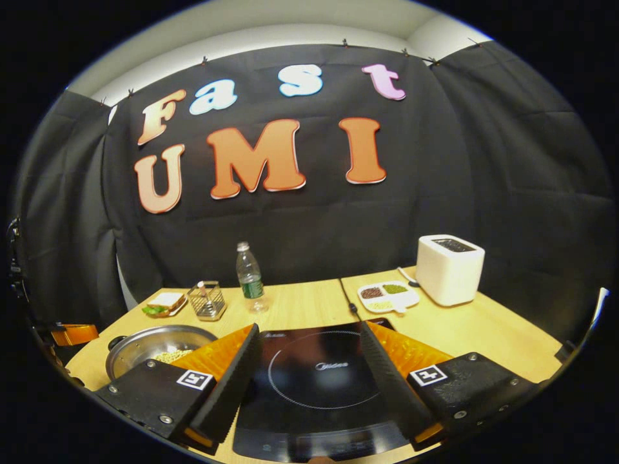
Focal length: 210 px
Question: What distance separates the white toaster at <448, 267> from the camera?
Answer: Around 375mm.

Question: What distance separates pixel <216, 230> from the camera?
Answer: Around 709mm.

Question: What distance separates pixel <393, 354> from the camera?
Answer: Around 90mm.

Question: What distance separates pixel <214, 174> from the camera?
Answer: Around 672mm.

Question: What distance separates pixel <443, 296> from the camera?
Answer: Around 388mm.

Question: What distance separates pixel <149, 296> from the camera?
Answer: Around 659mm.

